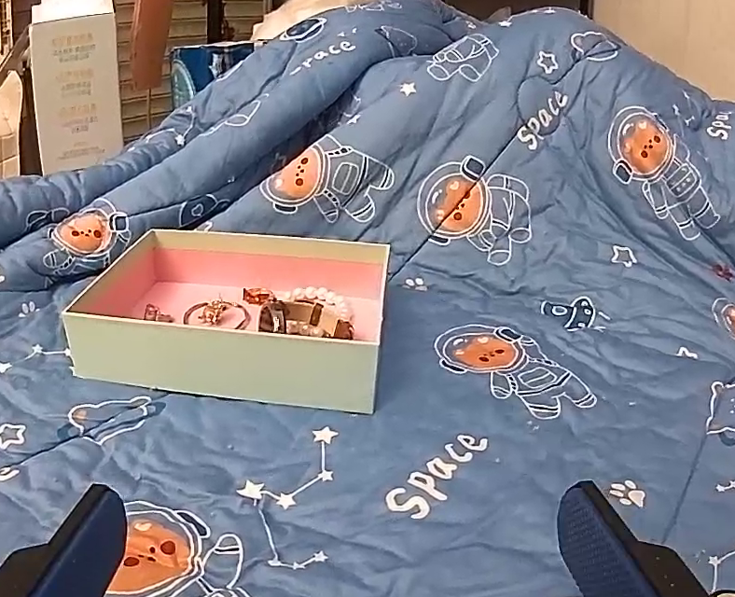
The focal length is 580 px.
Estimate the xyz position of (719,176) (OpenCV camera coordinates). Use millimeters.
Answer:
(349, -123, 482)

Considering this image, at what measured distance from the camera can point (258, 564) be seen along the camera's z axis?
229mm

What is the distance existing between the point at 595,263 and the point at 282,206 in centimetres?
28.9

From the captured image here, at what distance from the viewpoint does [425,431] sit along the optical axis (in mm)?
322

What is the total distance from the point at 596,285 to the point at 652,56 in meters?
1.074

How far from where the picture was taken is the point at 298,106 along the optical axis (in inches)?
21.00

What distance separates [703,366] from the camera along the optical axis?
38.4 cm

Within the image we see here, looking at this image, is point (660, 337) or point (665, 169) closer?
point (660, 337)

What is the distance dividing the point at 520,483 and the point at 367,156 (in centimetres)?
31.6

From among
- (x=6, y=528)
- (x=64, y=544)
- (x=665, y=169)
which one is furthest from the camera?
(x=665, y=169)

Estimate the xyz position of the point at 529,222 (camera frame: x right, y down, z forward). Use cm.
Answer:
(14.8, -7.0, 50.9)

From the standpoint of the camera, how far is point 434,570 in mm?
232

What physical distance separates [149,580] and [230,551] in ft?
0.130

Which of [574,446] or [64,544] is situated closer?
[64,544]

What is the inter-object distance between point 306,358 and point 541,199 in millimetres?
296

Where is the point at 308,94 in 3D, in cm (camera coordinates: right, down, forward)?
(-5.6, -20.1, 53.8)

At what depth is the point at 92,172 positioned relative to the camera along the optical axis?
1.622 ft

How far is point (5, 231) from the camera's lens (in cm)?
41.9

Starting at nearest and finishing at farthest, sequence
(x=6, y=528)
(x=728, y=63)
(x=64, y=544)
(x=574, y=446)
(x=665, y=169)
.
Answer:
1. (x=64, y=544)
2. (x=6, y=528)
3. (x=574, y=446)
4. (x=665, y=169)
5. (x=728, y=63)

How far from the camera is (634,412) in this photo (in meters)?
0.340

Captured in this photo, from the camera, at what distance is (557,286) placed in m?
0.490

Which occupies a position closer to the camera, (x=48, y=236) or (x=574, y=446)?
(x=574, y=446)

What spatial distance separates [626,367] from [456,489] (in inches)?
7.47
